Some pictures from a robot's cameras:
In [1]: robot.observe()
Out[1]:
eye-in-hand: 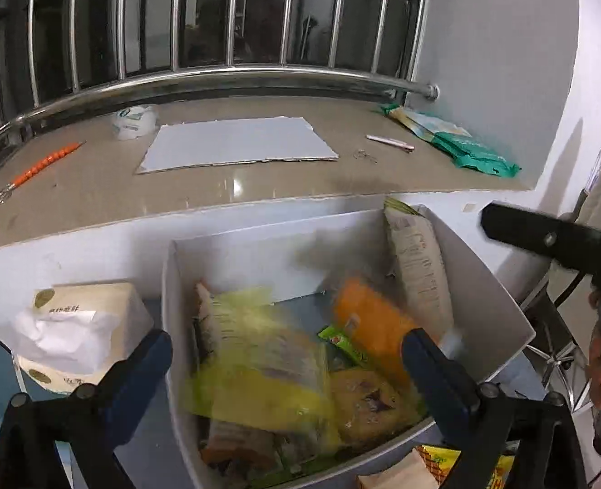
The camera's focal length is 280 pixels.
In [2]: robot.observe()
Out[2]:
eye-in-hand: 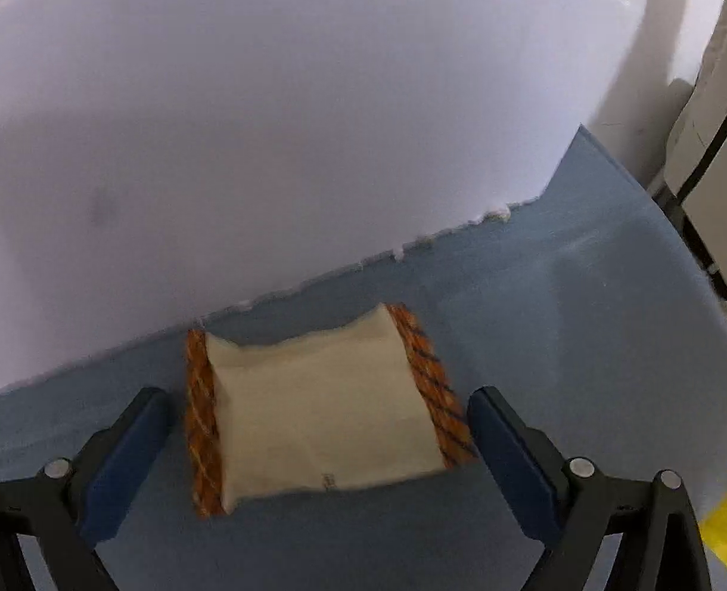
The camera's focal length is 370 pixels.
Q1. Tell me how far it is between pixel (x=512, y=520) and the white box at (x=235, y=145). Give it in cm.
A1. 14.0 cm.

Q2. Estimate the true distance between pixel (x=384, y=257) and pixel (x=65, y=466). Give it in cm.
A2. 13.0 cm.

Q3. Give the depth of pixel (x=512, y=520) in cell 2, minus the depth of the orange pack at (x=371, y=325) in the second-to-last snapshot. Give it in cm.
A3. -15.2 cm.

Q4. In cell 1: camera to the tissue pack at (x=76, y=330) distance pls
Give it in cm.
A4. 16.9 cm.

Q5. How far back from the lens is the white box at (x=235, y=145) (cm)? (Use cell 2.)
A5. 7.2 cm.

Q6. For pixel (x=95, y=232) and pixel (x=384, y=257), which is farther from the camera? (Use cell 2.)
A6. Pixel (x=384, y=257).

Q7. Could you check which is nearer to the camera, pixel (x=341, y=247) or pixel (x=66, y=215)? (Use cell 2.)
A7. Pixel (x=66, y=215).

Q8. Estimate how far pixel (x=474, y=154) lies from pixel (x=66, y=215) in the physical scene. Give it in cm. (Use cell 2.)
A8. 12.3 cm.

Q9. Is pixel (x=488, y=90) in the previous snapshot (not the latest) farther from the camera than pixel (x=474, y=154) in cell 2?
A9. Yes.

